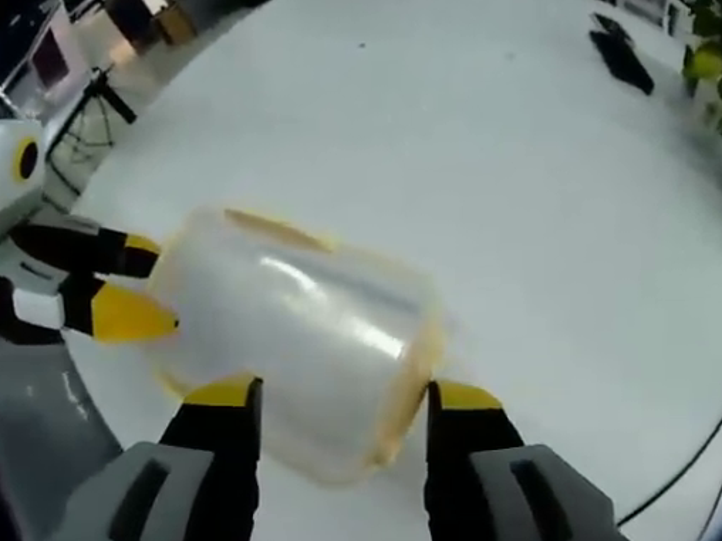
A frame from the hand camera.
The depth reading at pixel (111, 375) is 229 mm.
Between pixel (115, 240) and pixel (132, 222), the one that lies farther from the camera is pixel (132, 222).
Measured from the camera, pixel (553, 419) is 147 mm away.
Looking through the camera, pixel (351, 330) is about 187 mm away.
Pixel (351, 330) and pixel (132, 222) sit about 332 mm from each other.
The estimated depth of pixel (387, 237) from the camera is 221 mm.
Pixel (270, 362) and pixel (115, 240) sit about 138 mm from each other.
